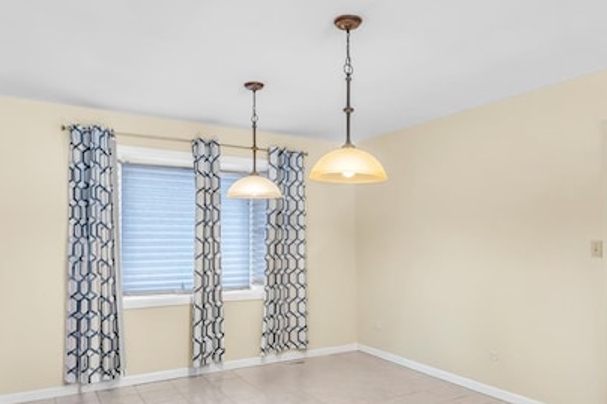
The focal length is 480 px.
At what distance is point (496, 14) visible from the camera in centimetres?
273

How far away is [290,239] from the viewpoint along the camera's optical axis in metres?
5.62

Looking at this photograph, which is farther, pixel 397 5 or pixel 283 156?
pixel 283 156

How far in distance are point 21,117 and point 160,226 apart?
155cm

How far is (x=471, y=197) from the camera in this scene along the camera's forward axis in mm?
4475

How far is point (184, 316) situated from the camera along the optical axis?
16.6 ft

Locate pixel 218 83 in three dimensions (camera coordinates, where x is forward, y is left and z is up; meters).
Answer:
(4.01, 0.67, 0.94)

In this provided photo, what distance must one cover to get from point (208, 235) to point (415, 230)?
2.24 m

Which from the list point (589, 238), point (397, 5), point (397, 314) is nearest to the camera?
point (397, 5)

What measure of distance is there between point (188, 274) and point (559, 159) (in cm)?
379

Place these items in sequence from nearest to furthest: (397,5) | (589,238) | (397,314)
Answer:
(397,5), (589,238), (397,314)

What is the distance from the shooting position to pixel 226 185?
5.58m

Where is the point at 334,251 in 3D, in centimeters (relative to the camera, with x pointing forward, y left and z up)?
(602, -40, -64)

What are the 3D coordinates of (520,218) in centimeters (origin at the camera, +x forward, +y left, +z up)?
(398, -186, -15)

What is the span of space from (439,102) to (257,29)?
2058 mm

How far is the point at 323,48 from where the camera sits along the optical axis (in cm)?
327

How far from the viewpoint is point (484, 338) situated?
422 cm

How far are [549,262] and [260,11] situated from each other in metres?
2.87

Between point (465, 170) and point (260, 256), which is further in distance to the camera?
point (260, 256)

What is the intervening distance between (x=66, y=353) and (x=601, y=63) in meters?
5.03

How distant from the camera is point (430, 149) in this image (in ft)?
16.4

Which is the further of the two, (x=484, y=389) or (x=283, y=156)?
(x=283, y=156)

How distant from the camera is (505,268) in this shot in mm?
4086
